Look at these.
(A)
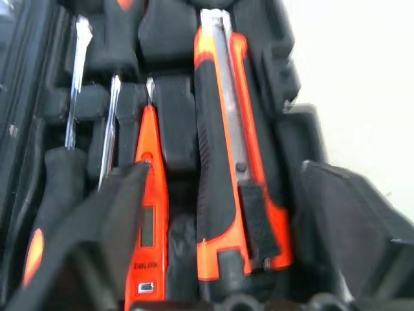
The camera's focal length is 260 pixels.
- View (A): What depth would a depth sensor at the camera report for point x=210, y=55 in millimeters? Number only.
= 135
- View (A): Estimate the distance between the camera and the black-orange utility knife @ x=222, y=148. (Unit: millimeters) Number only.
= 113
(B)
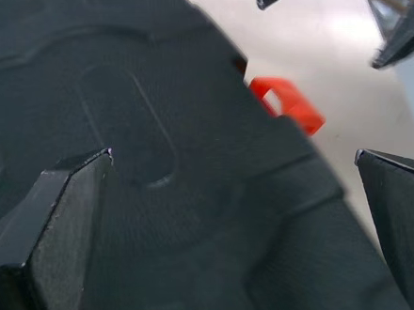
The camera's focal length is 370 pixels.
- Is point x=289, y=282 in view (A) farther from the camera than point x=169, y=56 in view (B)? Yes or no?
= No
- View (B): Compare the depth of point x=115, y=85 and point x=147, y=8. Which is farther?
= point x=147, y=8
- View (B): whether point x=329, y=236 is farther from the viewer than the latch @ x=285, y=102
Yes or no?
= No
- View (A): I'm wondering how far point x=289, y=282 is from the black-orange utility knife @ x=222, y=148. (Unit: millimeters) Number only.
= 60
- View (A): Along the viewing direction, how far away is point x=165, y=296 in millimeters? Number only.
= 97
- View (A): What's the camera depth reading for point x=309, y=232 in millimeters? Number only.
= 101
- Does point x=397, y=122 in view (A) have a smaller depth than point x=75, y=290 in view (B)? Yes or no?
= No
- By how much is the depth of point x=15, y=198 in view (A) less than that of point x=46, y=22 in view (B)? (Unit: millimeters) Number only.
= 39
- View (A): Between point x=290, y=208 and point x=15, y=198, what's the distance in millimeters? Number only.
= 122
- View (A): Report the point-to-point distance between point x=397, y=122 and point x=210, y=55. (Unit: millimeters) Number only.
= 112
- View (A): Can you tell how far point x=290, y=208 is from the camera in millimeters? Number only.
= 109
